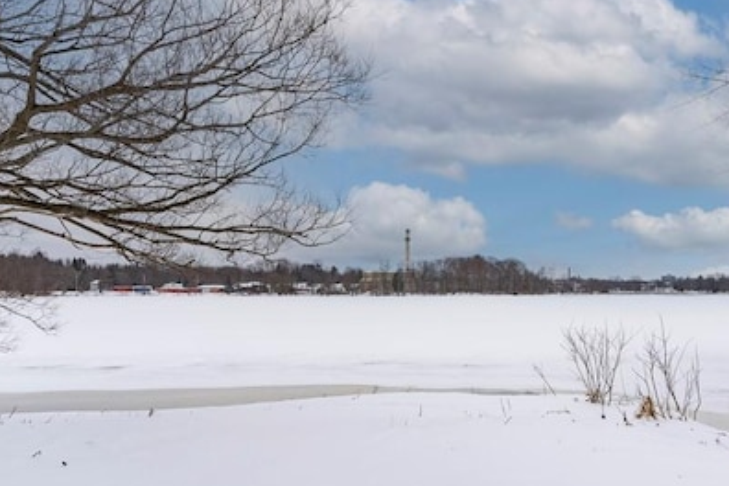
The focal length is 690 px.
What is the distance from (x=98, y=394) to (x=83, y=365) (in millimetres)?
4746

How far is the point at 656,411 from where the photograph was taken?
25.3ft

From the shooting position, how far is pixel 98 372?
53.8 ft

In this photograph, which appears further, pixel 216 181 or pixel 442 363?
pixel 442 363

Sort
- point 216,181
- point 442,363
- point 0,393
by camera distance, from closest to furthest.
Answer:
point 216,181 → point 0,393 → point 442,363

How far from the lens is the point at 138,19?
222 inches

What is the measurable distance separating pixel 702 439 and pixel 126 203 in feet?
18.8

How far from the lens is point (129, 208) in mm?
6286

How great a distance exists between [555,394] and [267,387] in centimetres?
588

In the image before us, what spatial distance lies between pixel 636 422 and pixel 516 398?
3.40 metres

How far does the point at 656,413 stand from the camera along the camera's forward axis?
294 inches

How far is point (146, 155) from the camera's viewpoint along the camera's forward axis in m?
6.09

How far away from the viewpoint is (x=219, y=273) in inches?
308

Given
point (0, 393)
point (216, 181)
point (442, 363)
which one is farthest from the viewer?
point (442, 363)

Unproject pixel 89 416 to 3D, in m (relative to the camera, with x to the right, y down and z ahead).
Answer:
(-3.15, 2.04, 8.32)

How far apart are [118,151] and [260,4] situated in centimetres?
170

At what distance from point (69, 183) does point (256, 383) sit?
28.5ft

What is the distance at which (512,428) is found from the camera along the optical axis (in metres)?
6.49

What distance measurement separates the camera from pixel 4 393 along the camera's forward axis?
44.9 ft

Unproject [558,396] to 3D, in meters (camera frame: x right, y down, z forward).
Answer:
(2.90, 2.30, 9.90)

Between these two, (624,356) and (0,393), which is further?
(624,356)

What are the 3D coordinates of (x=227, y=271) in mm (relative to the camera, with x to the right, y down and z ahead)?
(-1477, 333, 7827)
